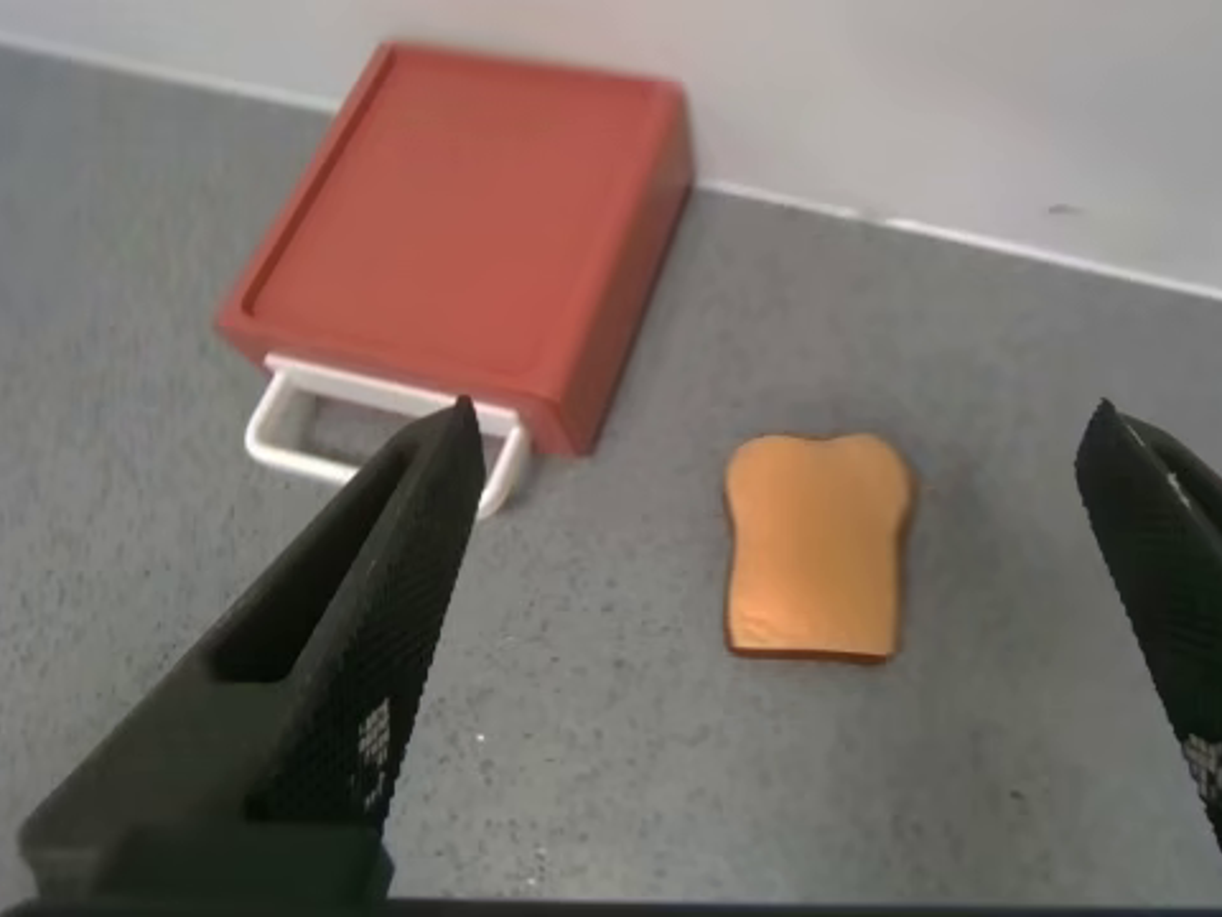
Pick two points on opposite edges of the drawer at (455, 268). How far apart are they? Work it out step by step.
Physical size ≈ 20.4 cm
Edge pixels: (287, 206), (635, 335)
Apparent size = √((635 - 287)² + (335 - 206)²) = 371 px
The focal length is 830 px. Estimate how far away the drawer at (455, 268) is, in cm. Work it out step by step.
Distance = focal length × physical size / apparent size = 830 × 20.4 / 371 = 45.6 cm
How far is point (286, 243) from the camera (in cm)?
44.9
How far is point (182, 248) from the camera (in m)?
0.551
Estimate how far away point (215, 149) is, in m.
0.587
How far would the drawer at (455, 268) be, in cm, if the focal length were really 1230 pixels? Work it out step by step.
Distance = focal length × physical size / apparent size = 1230 × 20.4 / 371 = 67.6 cm
